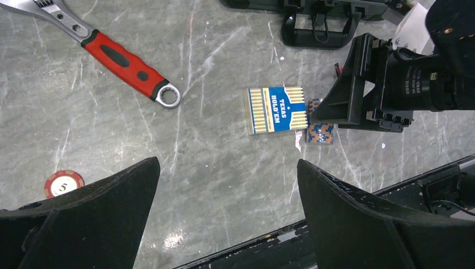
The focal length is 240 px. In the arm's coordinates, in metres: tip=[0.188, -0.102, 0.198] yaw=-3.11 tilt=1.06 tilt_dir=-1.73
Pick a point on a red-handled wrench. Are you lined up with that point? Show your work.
Red-handled wrench: pixel (126, 65)
Going straight down, the gripper lands at: (187, 167)
Error right in the picture ≈ -0.083 m
Error up in the picture ≈ 0.126 m
Picture right, in the arm's axes = (cos(yaw), sin(yaw)) = (cos(-3.11), sin(-3.11)) = (-1.000, -0.032)
Picture up, in the arm's axes = (-sin(yaw), cos(yaw)) = (0.032, -1.000)
Move = error right · picture right + error up · picture up = -0.083 · (-1.000, -0.032) + 0.126 · (0.032, -1.000) = (0.087, -0.123) m
New position = tip + move = (0.188, -0.102) + (0.087, -0.123) = (0.275, -0.225) m
Length of the move = √(0.087² + (-0.123)²) = 0.151 m
Lined up (within 0.02 m)? 0.151 ≥ 0.02, so no
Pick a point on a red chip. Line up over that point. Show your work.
Red chip: pixel (64, 182)
Going straight down, the gripper lands at: (187, 167)
Error right in the picture ≈ -0.143 m
Error up in the picture ≈ -0.020 m
Picture right, in the arm's axes = (cos(yaw), sin(yaw)) = (cos(-3.11), sin(-3.11)) = (-1.000, -0.032)
Picture up, in the arm's axes = (-sin(yaw), cos(yaw)) = (0.032, -1.000)
Move = error right · picture right + error up · picture up = -0.143 · (-1.000, -0.032) + (-0.020) · (0.032, -1.000) = (0.142, 0.025) m
New position = tip + move = (0.188, -0.102) + (0.142, 0.025) = (0.330, -0.077) m
Length of the move = √(0.142² + 0.025²) = 0.144 m
Lined up before the move (within 0.02 m)? 0.144 ≥ 0.02, so no
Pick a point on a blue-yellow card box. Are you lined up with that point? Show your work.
Blue-yellow card box: pixel (277, 109)
Going straight down, the gripper lands at: (187, 167)
Error right in the picture ≈ 0.124 m
Error up in the picture ≈ 0.087 m
Picture right, in the arm's axes = (cos(yaw), sin(yaw)) = (cos(-3.11), sin(-3.11)) = (-1.000, -0.032)
Picture up, in the arm's axes = (-sin(yaw), cos(yaw)) = (0.032, -1.000)
Move = error right · picture right + error up · picture up = 0.124 · (-1.000, -0.032) + 0.087 · (0.032, -1.000) = (-0.121, -0.091) m
New position = tip + move = (0.188, -0.102) + (-0.121, -0.091) = (0.067, -0.193) m
Length of the move = √((-0.121)² + (-0.091)²) = 0.151 m
Lined up (within 0.02 m)? 0.151 ≥ 0.02, so no
